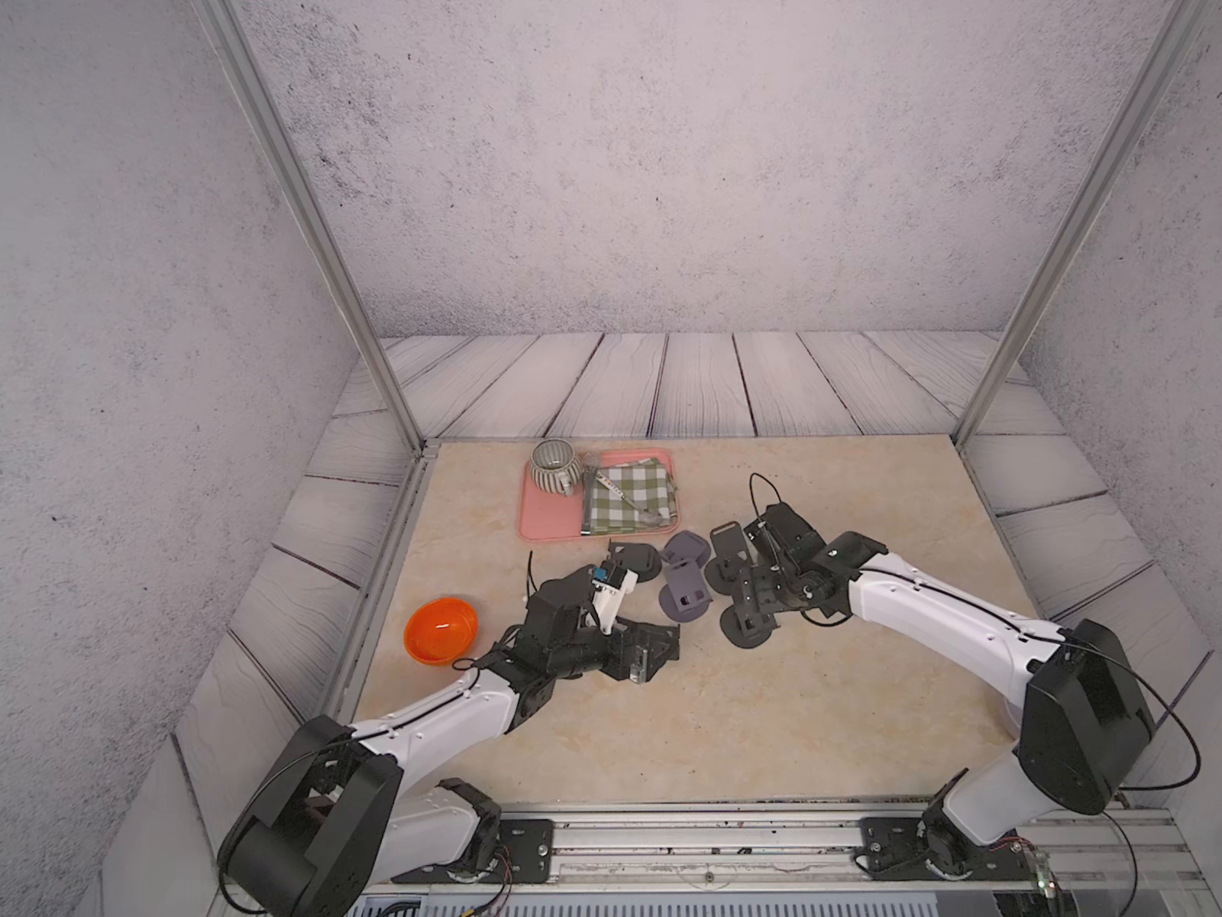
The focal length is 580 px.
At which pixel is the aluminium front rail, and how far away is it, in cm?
(1127, 858), 74.2 cm
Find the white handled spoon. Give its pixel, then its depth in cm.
(653, 517), 107.8 cm
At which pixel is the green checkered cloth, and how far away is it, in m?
(648, 484), 1.144 m
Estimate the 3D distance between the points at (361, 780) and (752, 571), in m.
0.510
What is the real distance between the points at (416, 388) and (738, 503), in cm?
69.0
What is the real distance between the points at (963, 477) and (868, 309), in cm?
41.3
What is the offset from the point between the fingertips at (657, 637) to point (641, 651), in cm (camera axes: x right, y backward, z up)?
-2.1, 10.0, 0.9
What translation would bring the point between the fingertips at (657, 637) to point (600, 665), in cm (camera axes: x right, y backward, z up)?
-7.5, 8.7, -1.2
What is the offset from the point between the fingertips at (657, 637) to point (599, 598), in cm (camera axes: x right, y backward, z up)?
-7.9, 6.4, 6.9
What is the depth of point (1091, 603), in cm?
91.7
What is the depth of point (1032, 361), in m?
1.042
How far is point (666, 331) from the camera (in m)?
1.083
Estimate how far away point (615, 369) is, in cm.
113.9
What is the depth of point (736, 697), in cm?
87.8
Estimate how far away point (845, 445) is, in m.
1.244
